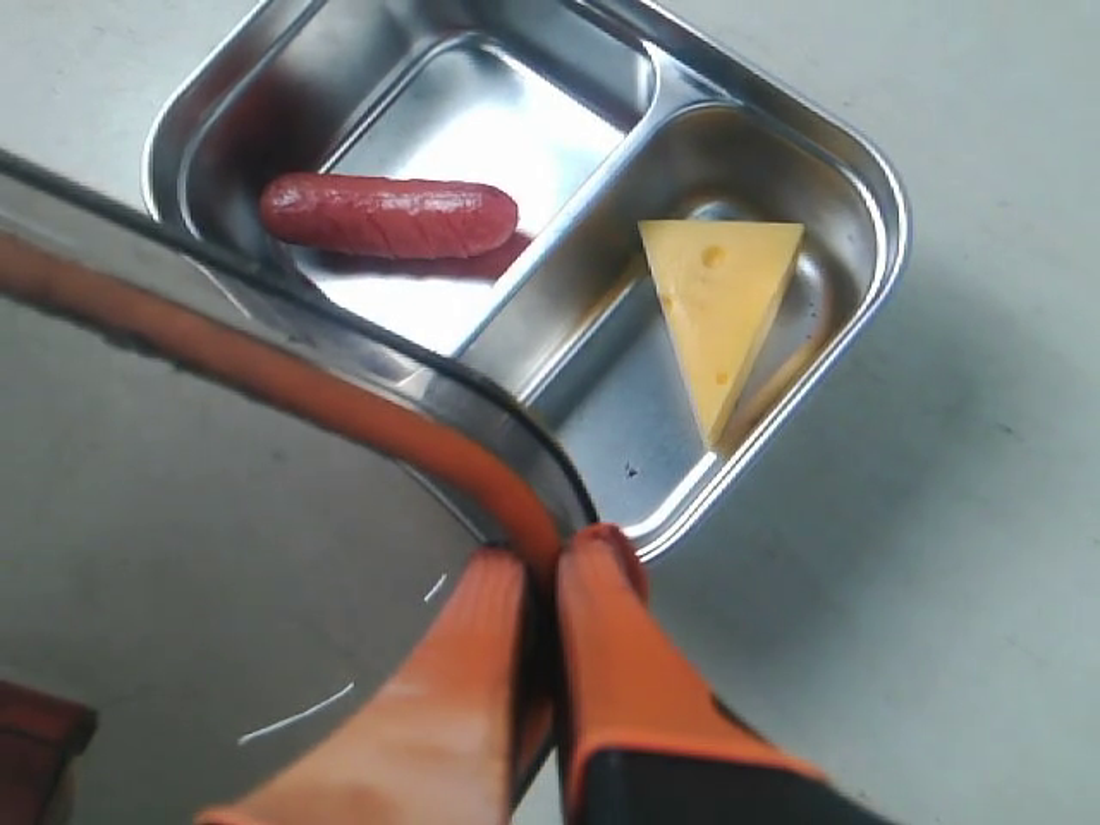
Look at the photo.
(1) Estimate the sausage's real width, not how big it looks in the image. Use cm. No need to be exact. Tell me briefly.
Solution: Just about 3 centimeters.
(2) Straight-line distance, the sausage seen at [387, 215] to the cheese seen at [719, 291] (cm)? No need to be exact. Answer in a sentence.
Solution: They're about 12 centimeters apart.
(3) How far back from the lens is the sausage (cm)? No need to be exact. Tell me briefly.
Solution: Approximately 30 centimeters.
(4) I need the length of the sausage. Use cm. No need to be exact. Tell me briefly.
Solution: 9 centimeters end to end.
